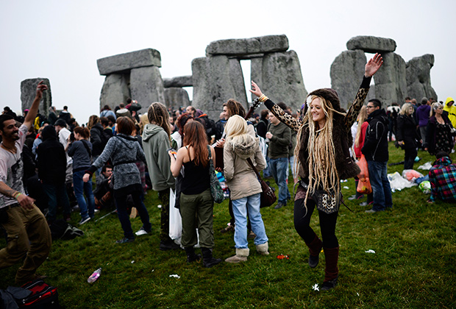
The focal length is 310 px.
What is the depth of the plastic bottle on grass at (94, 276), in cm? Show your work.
Edge pixels: (101, 268), (87, 282)
True span ≈ 25.6 cm
Apparent span = √((101 − 87)² + (282 − 268)²) = 20 px
Depth = focal length × true span ÷ apparent span = 310 × 25.6 ÷ 20 = 396.8 cm
